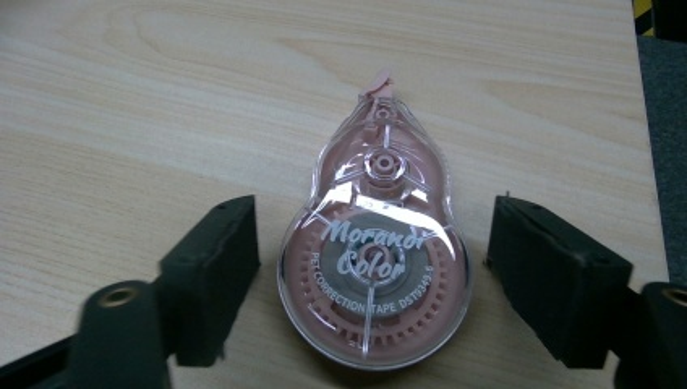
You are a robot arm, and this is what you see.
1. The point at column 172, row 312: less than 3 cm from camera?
No.
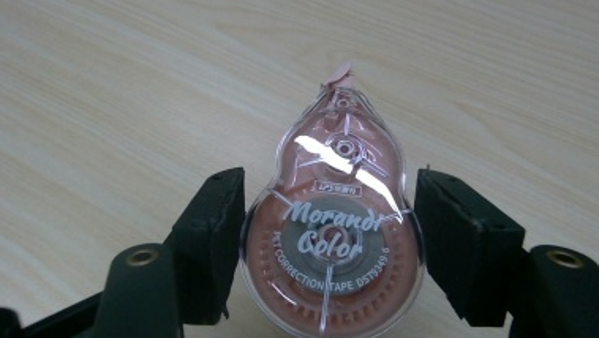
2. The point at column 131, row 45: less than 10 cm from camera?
No.
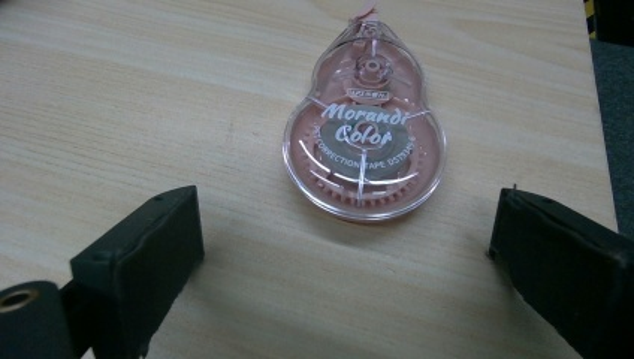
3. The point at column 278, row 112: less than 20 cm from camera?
Yes.
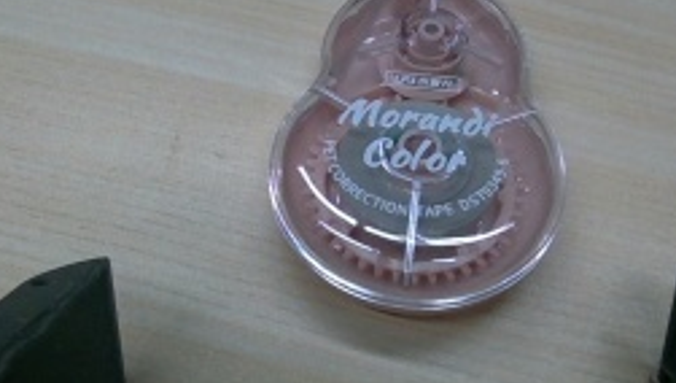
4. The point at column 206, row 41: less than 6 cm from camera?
No.
